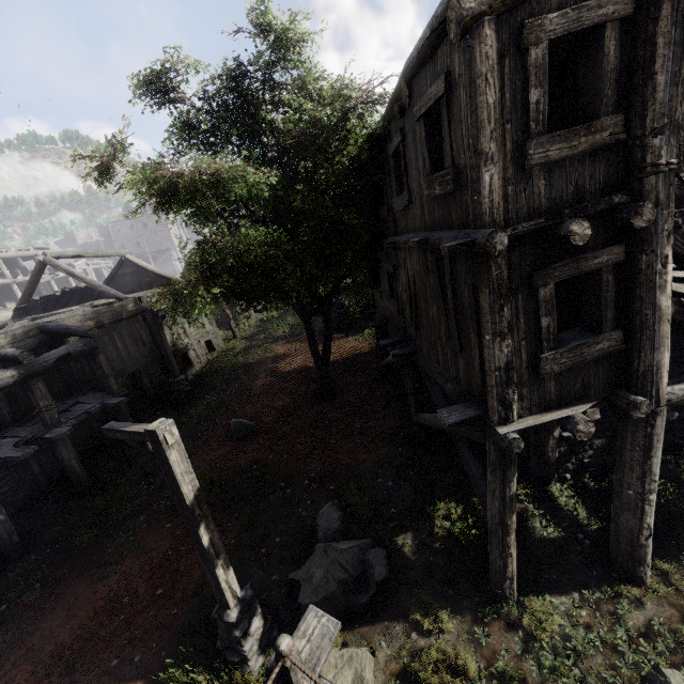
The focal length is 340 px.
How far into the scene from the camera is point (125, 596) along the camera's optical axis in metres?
7.93

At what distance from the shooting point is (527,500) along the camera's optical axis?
25.5 ft

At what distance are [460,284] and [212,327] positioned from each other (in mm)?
20240

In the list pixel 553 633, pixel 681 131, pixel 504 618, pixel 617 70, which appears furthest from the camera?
pixel 681 131

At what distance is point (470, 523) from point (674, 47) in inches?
319

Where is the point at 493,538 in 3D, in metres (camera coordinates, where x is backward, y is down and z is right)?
(-5.80, 3.32, 2.56)

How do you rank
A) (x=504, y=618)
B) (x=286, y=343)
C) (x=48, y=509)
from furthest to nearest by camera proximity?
(x=286, y=343), (x=48, y=509), (x=504, y=618)

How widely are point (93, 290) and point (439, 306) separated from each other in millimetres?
25637

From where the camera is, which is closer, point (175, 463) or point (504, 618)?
point (175, 463)

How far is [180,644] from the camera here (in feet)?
22.1

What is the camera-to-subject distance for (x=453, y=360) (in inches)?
255

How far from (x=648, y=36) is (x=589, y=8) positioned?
81cm

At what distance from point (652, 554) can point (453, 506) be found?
3.56 meters

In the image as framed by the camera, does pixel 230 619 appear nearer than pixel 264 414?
Yes

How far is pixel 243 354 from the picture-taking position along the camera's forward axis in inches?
859

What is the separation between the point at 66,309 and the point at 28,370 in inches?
475

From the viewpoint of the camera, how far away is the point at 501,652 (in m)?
5.44

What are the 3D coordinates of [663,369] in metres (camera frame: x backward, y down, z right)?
(-4.99, 0.40, 4.69)

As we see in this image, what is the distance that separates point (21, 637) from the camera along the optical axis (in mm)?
7551

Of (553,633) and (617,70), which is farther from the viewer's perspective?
(553,633)

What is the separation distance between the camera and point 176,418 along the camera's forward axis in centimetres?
1563

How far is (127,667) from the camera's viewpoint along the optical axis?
6555 mm

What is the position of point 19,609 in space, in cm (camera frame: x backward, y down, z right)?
(-820, 642, -772)
